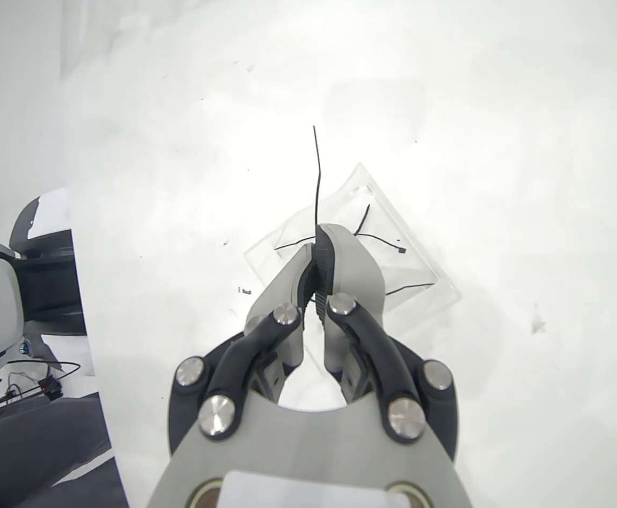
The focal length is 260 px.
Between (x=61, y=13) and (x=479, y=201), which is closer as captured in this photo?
(x=479, y=201)

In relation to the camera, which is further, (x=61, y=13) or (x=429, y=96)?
(x=61, y=13)

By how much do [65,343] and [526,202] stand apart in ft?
3.793

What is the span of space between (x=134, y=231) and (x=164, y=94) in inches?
5.08

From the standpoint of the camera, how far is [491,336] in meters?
0.162

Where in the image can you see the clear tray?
(428, 272)

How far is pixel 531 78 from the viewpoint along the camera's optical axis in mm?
141

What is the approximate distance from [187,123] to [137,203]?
90 mm

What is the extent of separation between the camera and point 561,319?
14.9 centimetres

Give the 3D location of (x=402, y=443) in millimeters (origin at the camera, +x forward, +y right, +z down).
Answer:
(55, 20, 41)

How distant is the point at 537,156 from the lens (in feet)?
0.475

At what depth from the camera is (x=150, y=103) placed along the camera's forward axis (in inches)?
8.61

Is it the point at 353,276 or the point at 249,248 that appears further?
the point at 249,248

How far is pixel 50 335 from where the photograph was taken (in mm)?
804

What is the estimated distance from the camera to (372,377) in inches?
2.75

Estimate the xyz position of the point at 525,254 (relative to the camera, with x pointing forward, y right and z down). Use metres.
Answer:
(0.152, 0.132, 0.000)

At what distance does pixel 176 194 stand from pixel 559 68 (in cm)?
28.3

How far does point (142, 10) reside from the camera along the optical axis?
213mm
